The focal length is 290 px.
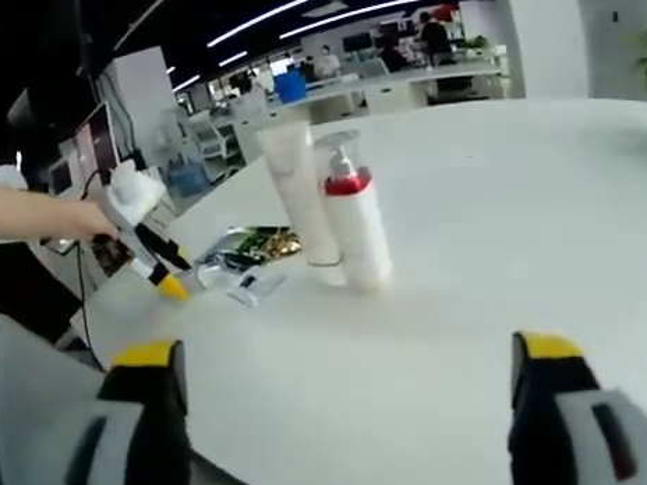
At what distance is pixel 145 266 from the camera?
0.35 meters

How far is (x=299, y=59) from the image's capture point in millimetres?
5094

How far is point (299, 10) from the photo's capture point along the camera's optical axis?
4258 mm

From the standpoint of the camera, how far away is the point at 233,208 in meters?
0.65

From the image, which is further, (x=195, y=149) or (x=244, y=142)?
(x=195, y=149)

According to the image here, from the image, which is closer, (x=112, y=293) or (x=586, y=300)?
(x=586, y=300)

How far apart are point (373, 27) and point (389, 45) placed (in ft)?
3.51

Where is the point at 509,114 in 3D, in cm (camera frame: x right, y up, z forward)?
(54.8, 36.6, 67.2)

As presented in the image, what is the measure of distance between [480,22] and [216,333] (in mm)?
6045

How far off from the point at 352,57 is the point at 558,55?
396.2 centimetres

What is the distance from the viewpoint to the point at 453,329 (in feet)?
0.77

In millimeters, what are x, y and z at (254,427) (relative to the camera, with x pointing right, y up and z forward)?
(-62, -160, 210)

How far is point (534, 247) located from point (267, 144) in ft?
1.02

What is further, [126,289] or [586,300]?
[126,289]

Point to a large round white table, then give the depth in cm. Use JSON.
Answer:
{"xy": [575, 241], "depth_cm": 24.5}

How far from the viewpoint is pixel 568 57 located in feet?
4.67

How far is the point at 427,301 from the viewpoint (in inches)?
10.71

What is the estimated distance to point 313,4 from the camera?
13.786ft
